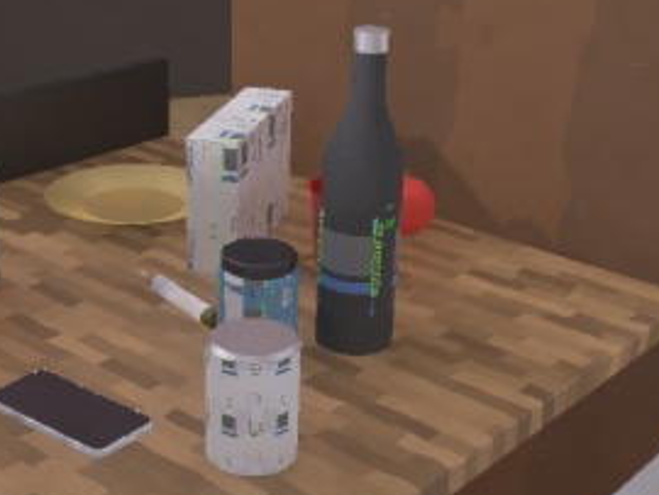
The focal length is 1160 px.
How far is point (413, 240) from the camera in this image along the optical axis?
1.39 m

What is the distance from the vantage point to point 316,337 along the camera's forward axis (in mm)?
1131

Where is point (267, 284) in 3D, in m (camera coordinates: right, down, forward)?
(-0.056, 0.033, 1.033)

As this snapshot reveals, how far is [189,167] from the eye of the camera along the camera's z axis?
122.7 cm

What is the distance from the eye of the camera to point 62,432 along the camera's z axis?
36.95 inches

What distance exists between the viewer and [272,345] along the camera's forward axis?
88.1 centimetres

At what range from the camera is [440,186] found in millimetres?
1627

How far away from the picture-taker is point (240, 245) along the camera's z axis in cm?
106.9

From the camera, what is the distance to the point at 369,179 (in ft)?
3.41

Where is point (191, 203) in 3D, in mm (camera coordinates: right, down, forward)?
(-148, -47, 1242)

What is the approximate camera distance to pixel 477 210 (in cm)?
159.9

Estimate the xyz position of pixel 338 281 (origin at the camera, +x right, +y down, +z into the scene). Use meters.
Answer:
(0.008, 0.032, 1.082)
